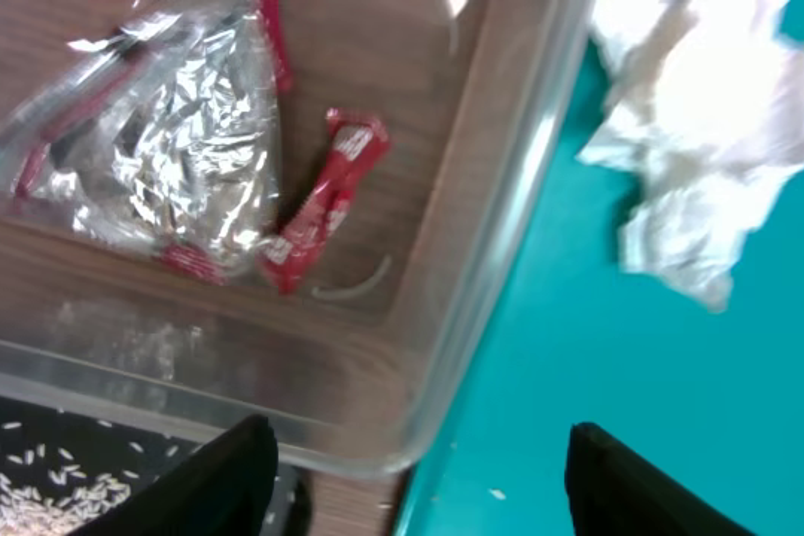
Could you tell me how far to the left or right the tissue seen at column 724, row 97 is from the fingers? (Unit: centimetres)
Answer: About 10.7 cm to the right, I think.
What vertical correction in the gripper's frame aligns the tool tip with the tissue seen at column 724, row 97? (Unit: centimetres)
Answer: The gripper should go 5.2 cm up.
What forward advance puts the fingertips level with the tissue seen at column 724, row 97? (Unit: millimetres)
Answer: 110 mm or so.
